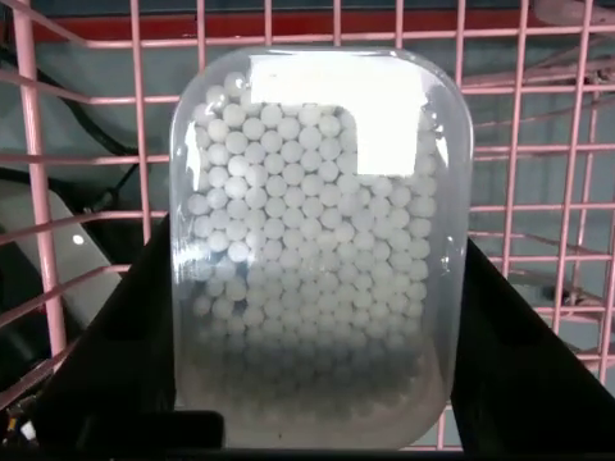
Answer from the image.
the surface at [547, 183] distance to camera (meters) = 0.92
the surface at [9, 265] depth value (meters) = 0.56
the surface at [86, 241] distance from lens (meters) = 0.56
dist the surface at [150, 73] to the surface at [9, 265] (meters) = 0.41
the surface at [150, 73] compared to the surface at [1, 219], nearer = surface at [1, 219]
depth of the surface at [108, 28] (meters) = 0.66
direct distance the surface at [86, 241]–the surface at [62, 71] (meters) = 0.38
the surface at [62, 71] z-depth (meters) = 0.73
